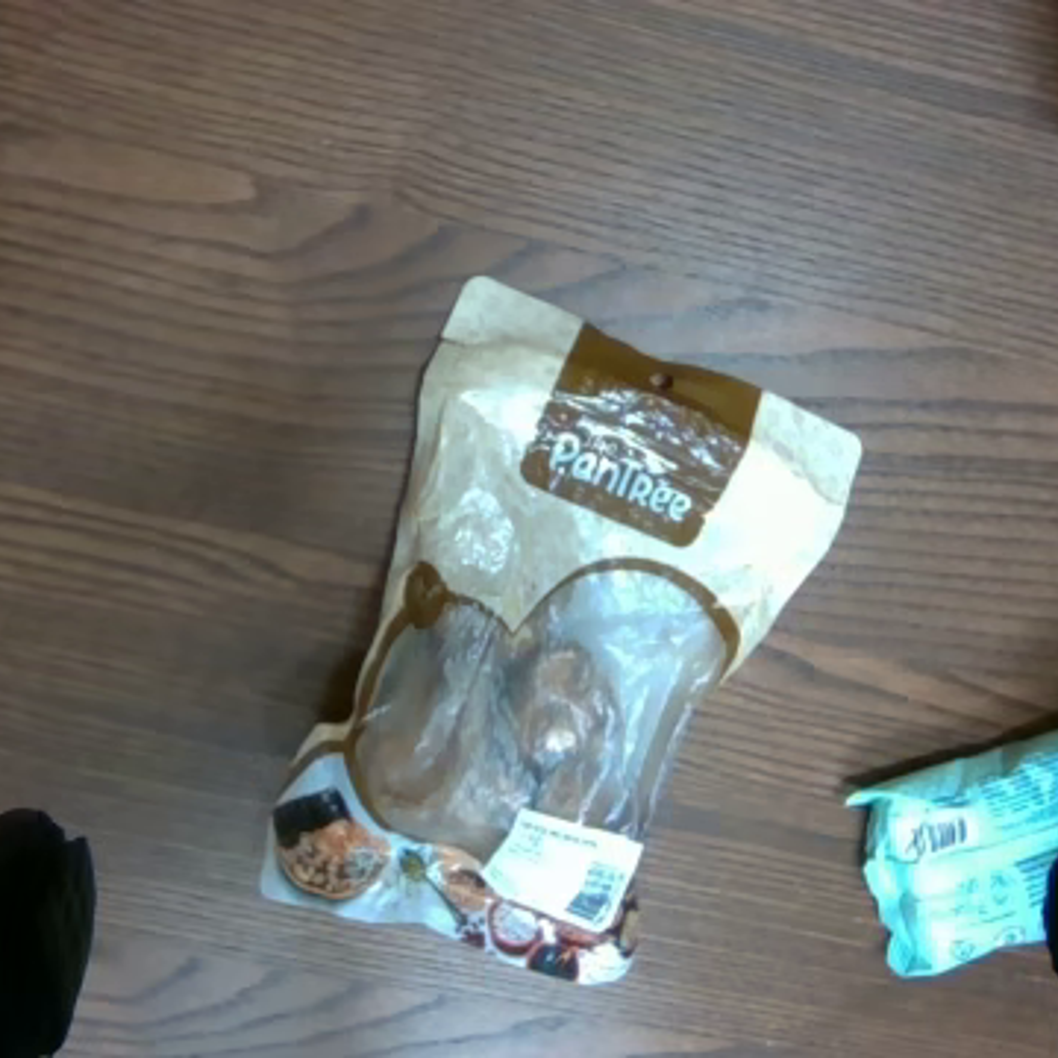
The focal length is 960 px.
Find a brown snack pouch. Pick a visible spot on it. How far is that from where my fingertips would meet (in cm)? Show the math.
Where the fingertips would meet: at (526, 869), depth ~ 9.5 cm
Brown snack pouch: at (627, 486), depth ~ 33.3 cm
Ahead = object depth - fingertip depth = 33.3 - 9.5 = 23.8 cm
Right of the fingertips ~ 3.3 cm
Down from the fingertips ~ -4.9 cm
Straight-line distance = sqrt(ahead**2 + right**2 + down**2) = sqrt(23.8**2 + 3.3**2 + (-4.9)**2) = 24.5 cm
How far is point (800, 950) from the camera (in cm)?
37.7
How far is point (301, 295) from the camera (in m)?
0.337
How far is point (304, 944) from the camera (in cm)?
36.1
